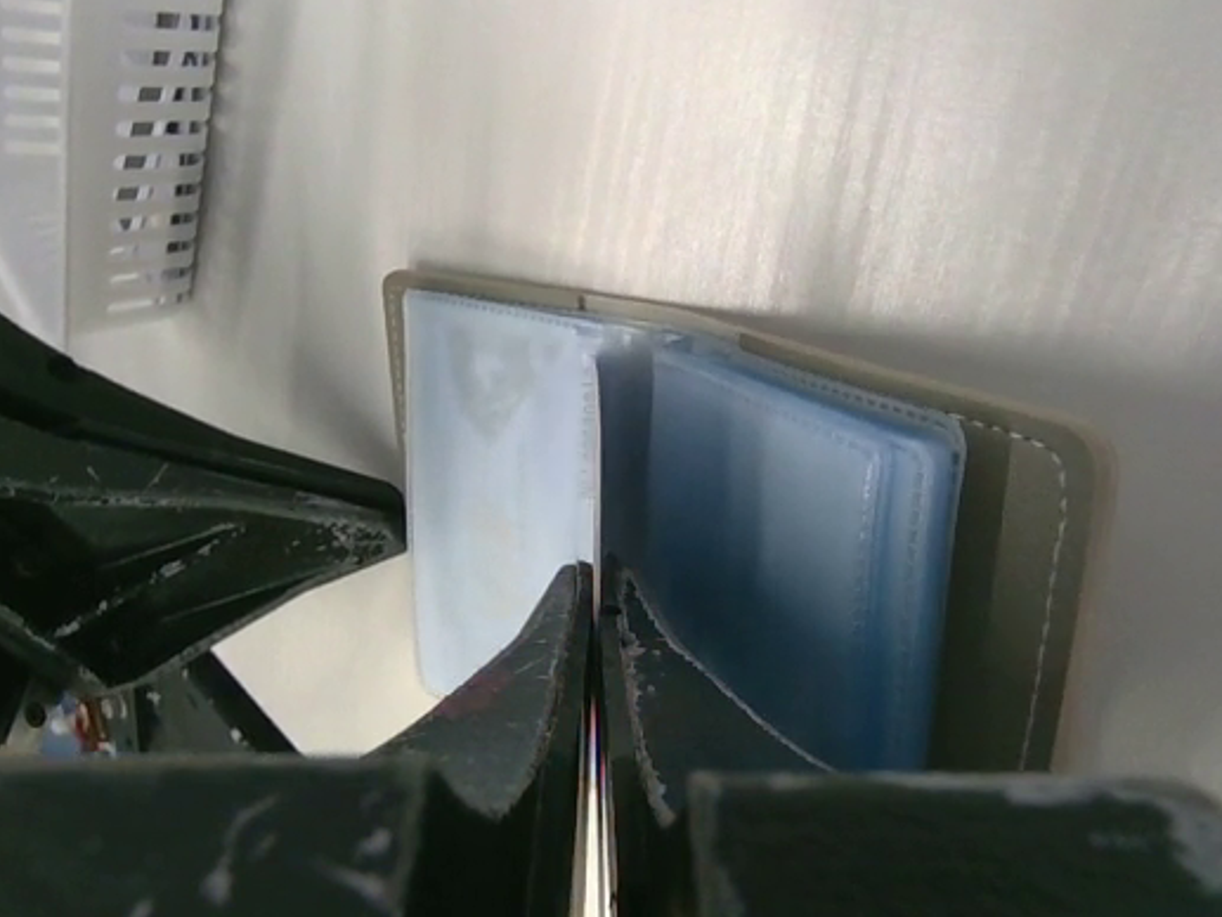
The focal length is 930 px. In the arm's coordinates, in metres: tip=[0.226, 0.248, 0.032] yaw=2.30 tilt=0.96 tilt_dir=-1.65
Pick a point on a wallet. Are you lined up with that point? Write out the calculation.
Wallet: at (856, 542)
Where the gripper would land if lowered vertically: (688, 551)
Offset right in the image ≈ 0.042 m
Offset up in the image ≈ 0.016 m
Image right, in the arm's axes = (cos(yaw), sin(yaw)) = (cos(2.30), sin(2.30)) = (-0.666, 0.746)
Image up, in the arm's axes = (-sin(yaw), cos(yaw)) = (-0.746, -0.666)
Move = offset right × image right + offset up × image up = 0.042 × (-0.666, 0.746) + 0.016 × (-0.746, -0.666) = (-0.040, 0.021) m
New position = tip + move = (0.226, 0.248) + (-0.040, 0.021) = (0.186, 0.269) m
Length of the move = √((-0.040)² + 0.021²) = 0.045 m
Lined up (within 0.02 m)? 0.045 ≥ 0.02, so no
